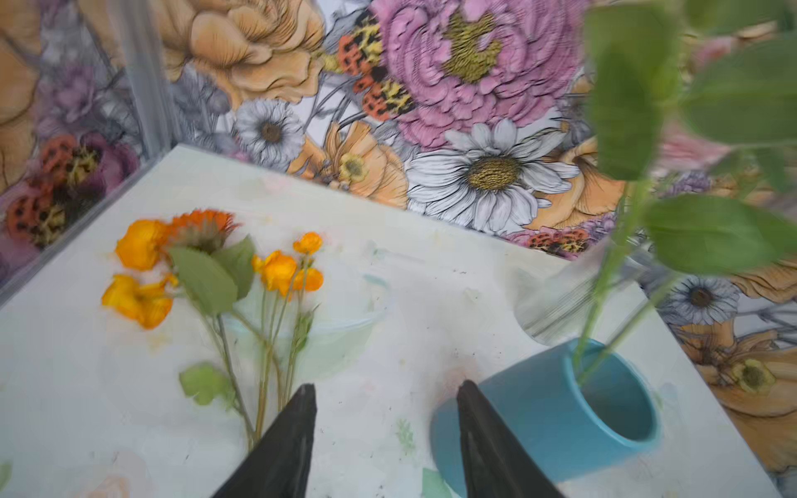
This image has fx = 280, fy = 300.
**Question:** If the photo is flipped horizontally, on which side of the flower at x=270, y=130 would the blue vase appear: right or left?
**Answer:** left

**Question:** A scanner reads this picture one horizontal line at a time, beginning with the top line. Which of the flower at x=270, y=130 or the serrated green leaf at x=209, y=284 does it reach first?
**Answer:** the flower

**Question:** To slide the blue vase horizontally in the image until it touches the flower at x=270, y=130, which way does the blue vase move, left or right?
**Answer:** left

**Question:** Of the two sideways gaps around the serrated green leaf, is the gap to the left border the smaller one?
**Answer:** yes

